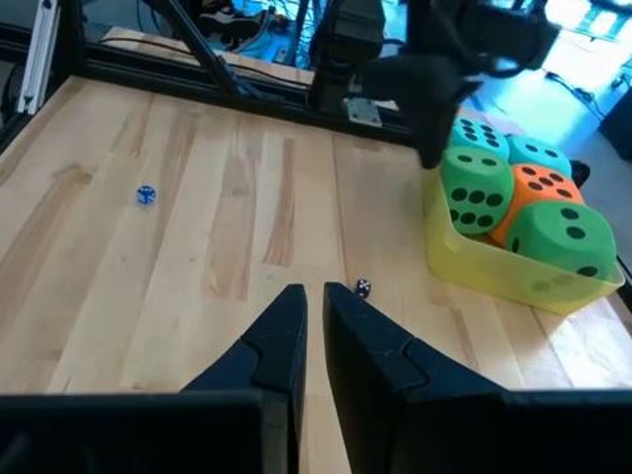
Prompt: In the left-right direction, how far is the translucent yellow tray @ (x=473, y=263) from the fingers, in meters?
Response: Best guess: 0.191 m to the right.

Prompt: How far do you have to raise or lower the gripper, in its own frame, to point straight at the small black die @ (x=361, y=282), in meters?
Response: It's 0.139 m down.

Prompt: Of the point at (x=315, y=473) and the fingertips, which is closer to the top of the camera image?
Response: The fingertips are nearer the top of the camera image than the point at (x=315, y=473).

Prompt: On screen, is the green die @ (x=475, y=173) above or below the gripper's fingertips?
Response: The green die @ (x=475, y=173) appears above the gripper's fingertips in the image.

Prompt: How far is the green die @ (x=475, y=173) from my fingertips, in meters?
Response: That's about 0.421 m.

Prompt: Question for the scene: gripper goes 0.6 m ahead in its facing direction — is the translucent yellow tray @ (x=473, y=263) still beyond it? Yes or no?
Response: No

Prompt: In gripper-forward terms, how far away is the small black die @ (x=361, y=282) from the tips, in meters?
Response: 0.289 m forward.

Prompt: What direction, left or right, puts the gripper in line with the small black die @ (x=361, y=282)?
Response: Right, I think.

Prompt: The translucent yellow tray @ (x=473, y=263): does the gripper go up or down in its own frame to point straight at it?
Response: You'd move down.

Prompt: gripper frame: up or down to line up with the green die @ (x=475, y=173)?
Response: It's down.

